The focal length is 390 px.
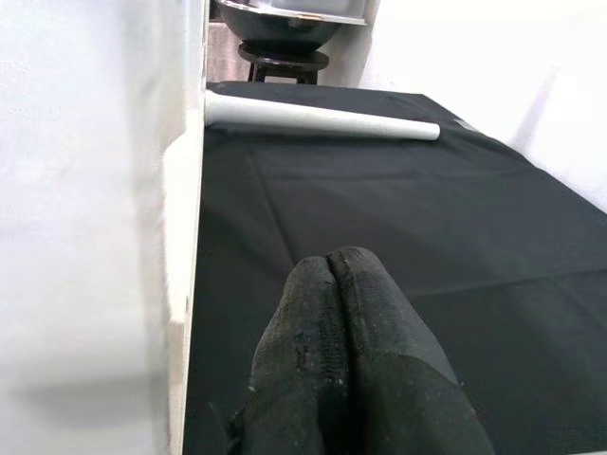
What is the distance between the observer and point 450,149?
70.3 cm

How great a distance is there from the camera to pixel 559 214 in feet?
1.85

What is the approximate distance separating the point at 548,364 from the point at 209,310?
0.29 meters

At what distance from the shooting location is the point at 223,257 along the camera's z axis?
0.37 meters

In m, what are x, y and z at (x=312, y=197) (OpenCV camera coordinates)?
(0.001, -0.034, 0.487)

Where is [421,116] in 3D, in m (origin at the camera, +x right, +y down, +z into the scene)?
(0.227, -0.225, 0.800)

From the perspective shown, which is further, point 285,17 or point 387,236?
point 285,17

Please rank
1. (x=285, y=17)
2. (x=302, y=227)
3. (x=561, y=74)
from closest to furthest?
(x=302, y=227)
(x=561, y=74)
(x=285, y=17)

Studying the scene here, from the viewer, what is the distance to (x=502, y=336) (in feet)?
1.15

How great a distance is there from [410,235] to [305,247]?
0.13 metres

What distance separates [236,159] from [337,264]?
1.543 ft

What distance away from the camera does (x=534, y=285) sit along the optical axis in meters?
0.41

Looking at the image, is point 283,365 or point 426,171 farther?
point 426,171

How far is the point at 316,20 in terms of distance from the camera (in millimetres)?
1086

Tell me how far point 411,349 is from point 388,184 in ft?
1.65

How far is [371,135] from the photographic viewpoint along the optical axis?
0.68 meters

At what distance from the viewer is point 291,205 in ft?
1.53

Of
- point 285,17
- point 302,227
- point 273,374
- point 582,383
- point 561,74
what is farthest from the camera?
point 285,17

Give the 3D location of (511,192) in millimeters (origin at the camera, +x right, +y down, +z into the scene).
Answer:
(309, -49, 599)

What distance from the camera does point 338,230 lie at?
0.44m

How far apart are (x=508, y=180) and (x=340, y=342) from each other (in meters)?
0.66

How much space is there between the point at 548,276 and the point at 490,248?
0.215ft

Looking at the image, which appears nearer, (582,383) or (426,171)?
(582,383)
